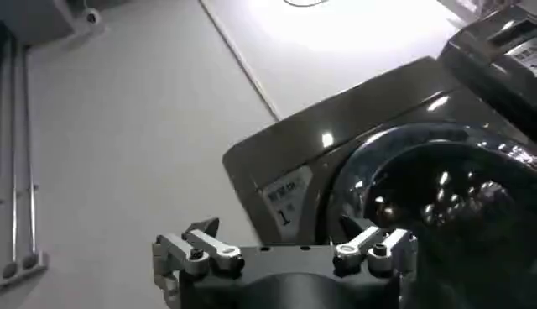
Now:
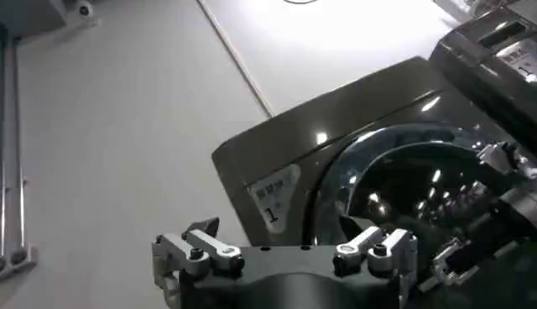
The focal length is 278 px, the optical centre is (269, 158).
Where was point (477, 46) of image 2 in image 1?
[487, 45]
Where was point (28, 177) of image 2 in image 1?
[38, 182]
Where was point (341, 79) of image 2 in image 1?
[346, 80]
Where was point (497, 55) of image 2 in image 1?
[509, 54]
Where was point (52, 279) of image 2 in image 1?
[63, 283]
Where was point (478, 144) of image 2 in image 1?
[489, 142]
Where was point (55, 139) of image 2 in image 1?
[64, 144]
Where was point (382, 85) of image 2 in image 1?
[391, 85]
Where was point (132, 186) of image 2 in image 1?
[140, 190]
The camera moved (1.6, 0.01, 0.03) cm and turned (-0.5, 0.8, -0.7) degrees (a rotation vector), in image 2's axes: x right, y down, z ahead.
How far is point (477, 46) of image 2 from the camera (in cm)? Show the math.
In image 1: (487, 45)
Lens distortion: small
Without the rotation = (487, 45) rotated by (0.5, -0.8, 0.7) degrees = (483, 46)
Parallax in x = 483 - 477 = 6 px, too small to triangulate
Depth: about 77.0 cm
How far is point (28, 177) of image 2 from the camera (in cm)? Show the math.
In image 1: (38, 182)
Lens distortion: small
Without the rotation = (38, 182) rotated by (0.5, -0.8, 0.7) degrees = (31, 177)
Parallax in x = 31 - 28 = 3 px, too small to triangulate
Depth: about 146.6 cm
